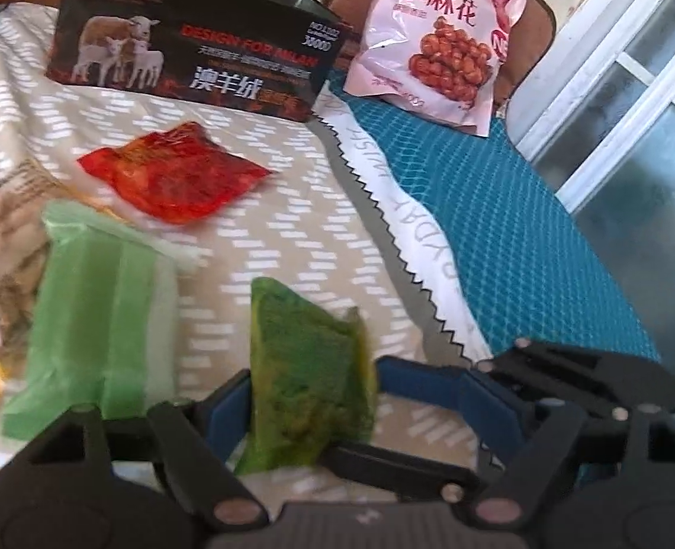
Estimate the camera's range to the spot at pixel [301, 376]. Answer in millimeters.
~142 mm.
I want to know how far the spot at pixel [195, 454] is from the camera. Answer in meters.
~0.076 m.
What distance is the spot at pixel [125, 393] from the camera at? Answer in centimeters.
~11.1 cm.
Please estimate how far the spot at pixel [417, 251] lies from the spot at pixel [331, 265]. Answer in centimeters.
~6.5 cm.
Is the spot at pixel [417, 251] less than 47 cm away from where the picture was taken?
Yes.
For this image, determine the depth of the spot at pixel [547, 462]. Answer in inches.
~2.7 in.
